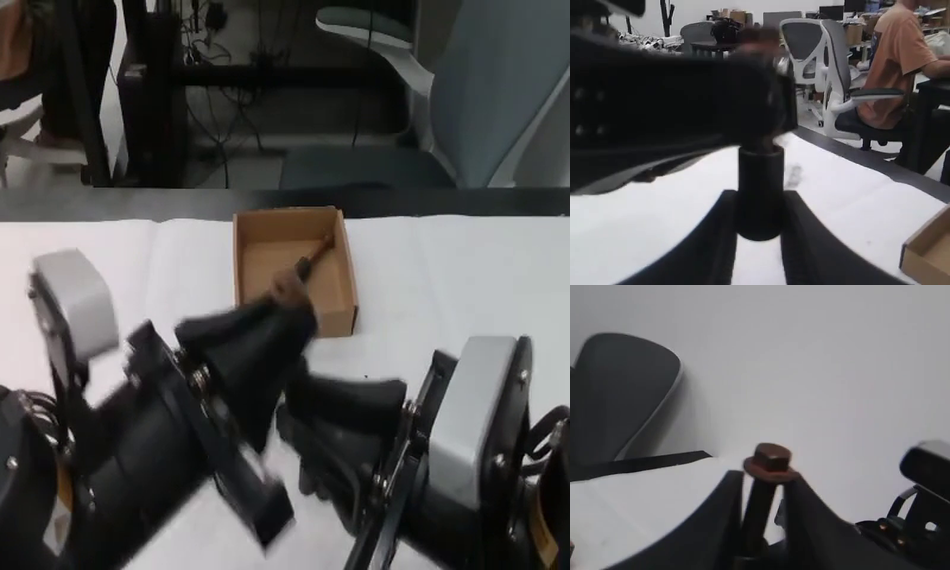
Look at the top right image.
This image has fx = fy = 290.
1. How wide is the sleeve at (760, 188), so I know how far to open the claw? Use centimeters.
The sleeve at (760, 188): about 1.8 centimeters.
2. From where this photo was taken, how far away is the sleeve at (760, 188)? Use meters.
Approximately 0.106 meters.
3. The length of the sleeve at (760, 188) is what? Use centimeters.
Probably 3.3 centimeters.
